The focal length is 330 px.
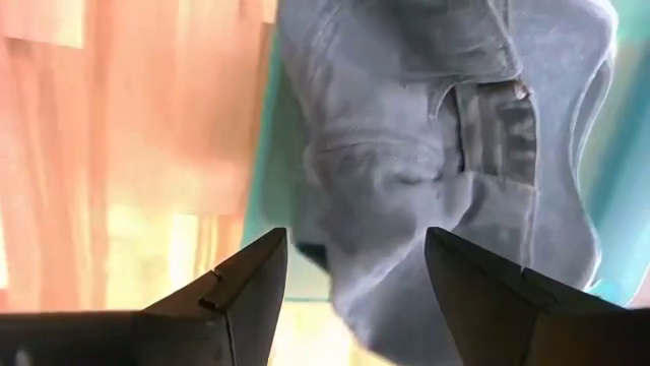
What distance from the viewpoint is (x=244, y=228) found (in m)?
0.217

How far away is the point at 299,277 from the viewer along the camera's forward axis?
0.235 m

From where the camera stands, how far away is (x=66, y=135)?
0.583 ft

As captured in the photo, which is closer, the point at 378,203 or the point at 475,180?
the point at 378,203

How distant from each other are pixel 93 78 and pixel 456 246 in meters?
0.194

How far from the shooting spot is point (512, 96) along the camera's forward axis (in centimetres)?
18.4

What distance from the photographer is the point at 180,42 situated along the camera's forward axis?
0.577 feet

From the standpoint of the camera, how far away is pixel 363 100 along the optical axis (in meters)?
0.165

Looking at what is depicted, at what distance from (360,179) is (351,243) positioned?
0.031 meters

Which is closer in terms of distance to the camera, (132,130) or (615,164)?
(132,130)

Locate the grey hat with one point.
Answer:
(447, 153)

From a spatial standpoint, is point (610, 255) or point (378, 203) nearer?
point (378, 203)

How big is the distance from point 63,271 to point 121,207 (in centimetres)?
5.6

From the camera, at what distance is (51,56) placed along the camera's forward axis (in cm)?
16.6

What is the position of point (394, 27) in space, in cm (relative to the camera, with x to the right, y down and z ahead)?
(3.2, -8.0, 17.0)

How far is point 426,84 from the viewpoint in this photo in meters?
0.183

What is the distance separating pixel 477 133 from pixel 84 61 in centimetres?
21.6

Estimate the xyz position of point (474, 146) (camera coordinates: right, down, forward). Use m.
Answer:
(0.082, -0.021, 0.191)
